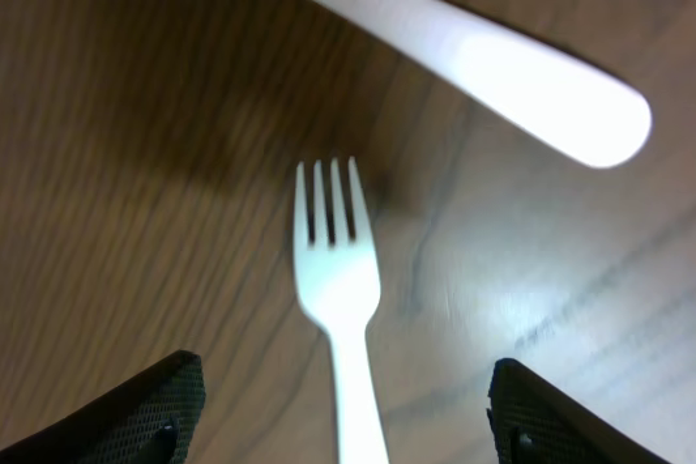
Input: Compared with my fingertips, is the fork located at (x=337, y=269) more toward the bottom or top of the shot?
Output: The fork located at (x=337, y=269) is closer to the top edge than the fingertips.
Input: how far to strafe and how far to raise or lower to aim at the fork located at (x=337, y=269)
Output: Move the gripper 0.2 cm left and 0.5 cm up.
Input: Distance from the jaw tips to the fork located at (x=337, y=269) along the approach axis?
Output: The fork located at (x=337, y=269) is 4.5 cm ahead.
